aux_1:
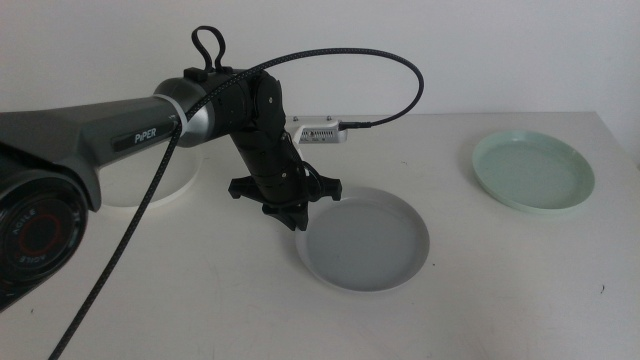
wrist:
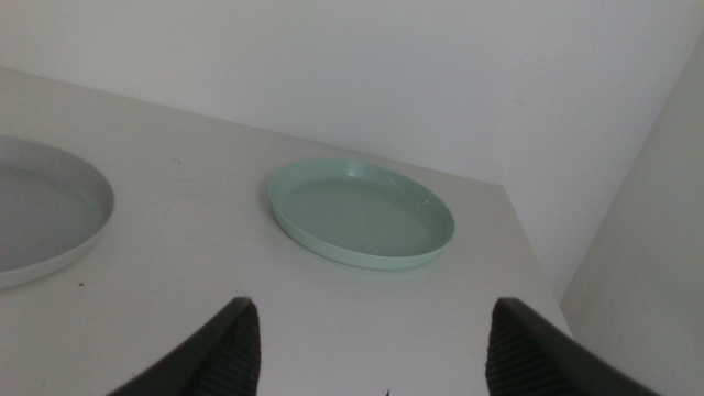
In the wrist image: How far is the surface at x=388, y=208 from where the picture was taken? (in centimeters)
53.2 centimeters
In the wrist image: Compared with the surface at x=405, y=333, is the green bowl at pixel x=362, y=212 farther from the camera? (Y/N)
Y
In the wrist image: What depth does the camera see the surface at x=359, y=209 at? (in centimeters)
51.6 centimeters
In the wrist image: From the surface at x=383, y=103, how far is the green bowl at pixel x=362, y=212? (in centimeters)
17.9 centimeters
